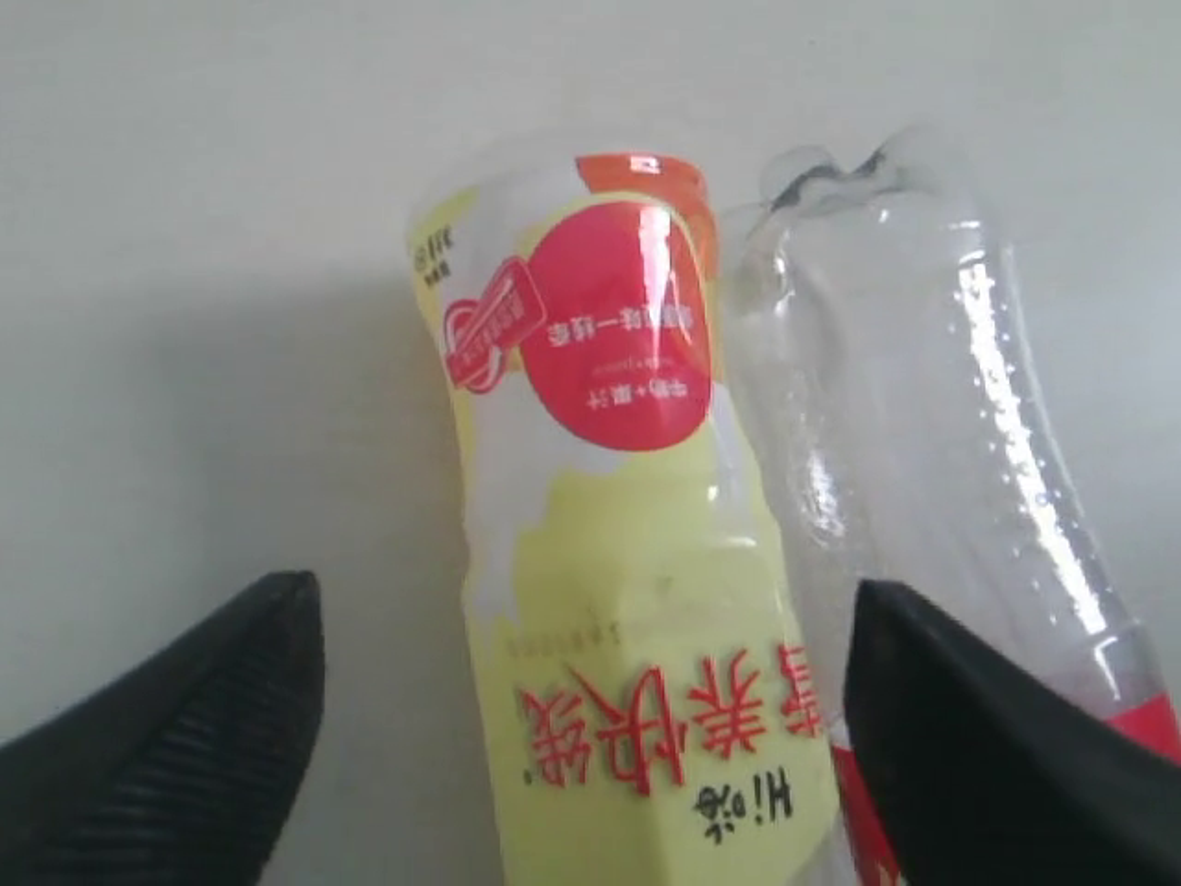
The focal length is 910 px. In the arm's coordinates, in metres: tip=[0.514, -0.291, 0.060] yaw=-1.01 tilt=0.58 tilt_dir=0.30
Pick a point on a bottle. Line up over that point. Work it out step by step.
Bottle: at (657, 746)
Where the gripper would land: (572, 635)
Error right in the picture ≈ 0.013 m
Error up in the picture ≈ -0.015 m
Picture right, in the arm's axes = (cos(yaw), sin(yaw)) = (cos(-1.01), sin(-1.01)) = (0.532, -0.847)
Picture up, in the arm's axes = (-sin(yaw), cos(yaw)) = (0.847, 0.532)
Move = error right * picture right + error up * picture up = 0.013 * (0.532, -0.847) + (-0.015) * (0.847, 0.532) = (-0.006, -0.019) m
Goal = tip + move = (0.514, -0.291) + (-0.006, -0.019) = (0.508, -0.310) m
Distance to move = sqrt((-0.006)^2 + (-0.019)^2) = 0.01992 m
Lined up already (within 0.02 m)? 0.01992 < 0.02, so yes
